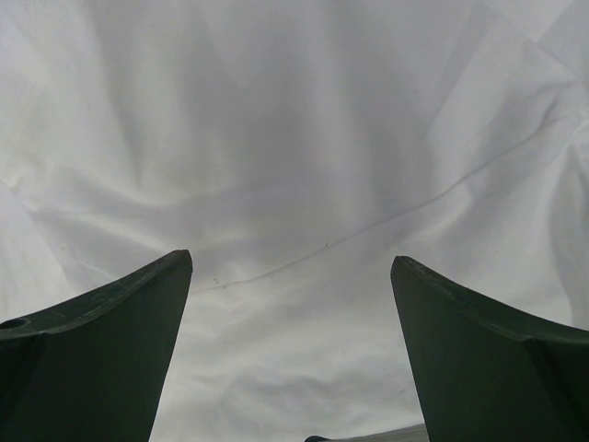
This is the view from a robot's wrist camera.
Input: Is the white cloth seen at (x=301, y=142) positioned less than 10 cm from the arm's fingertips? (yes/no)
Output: Yes
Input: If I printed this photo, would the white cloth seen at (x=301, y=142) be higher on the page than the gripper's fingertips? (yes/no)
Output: Yes
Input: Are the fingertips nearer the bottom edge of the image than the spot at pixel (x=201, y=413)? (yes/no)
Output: No
